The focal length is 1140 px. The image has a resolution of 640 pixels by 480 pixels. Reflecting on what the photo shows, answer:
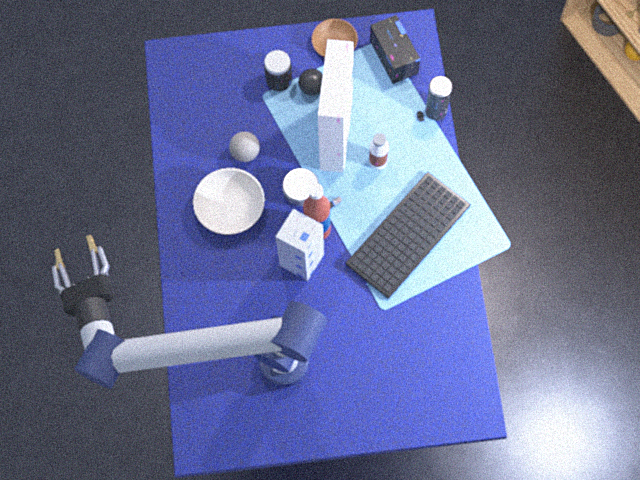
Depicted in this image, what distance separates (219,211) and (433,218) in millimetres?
498

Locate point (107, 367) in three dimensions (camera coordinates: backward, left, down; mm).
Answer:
(-2238, 416, 250)

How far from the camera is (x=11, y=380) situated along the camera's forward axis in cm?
334.5

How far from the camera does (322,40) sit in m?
2.822

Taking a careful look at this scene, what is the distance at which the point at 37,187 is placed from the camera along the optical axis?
356.1 centimetres

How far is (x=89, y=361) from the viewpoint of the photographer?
223.6cm

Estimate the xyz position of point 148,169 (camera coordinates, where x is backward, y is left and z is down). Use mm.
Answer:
(-3576, 537, -221)

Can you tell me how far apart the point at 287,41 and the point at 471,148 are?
0.956 metres

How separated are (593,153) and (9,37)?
1924 millimetres

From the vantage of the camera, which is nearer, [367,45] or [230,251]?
[230,251]

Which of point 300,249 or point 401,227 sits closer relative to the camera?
point 300,249

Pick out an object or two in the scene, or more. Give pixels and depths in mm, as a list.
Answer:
- bowl (228, 201): 2678 mm
- can (438, 98): 2631 mm

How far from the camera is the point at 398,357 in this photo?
254.3cm

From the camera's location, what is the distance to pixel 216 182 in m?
2.679

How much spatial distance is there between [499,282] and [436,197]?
2.773 ft

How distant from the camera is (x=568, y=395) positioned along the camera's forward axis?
330.1 centimetres

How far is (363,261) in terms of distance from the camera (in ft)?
8.541

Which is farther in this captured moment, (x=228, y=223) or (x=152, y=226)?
(x=152, y=226)
